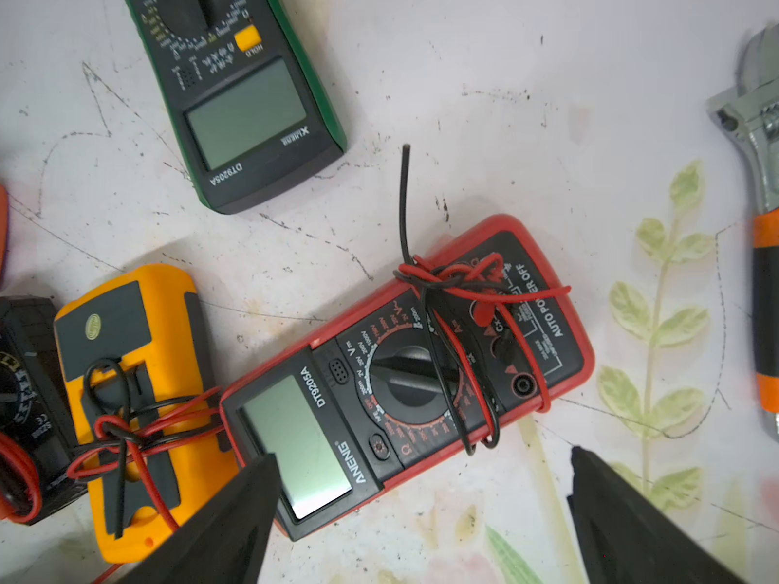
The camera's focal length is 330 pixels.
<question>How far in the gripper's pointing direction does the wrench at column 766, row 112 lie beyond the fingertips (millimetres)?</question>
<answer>That'd be 123 millimetres.</answer>
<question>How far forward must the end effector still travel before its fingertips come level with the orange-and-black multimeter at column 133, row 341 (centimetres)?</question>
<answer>7.8 centimetres.</answer>
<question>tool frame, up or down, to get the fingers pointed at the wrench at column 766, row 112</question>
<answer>You'd move up.</answer>
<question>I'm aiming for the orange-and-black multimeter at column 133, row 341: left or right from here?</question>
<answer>Left, I think.</answer>
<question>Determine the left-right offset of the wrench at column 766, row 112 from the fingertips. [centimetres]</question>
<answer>Should be 17.4 centimetres right.</answer>
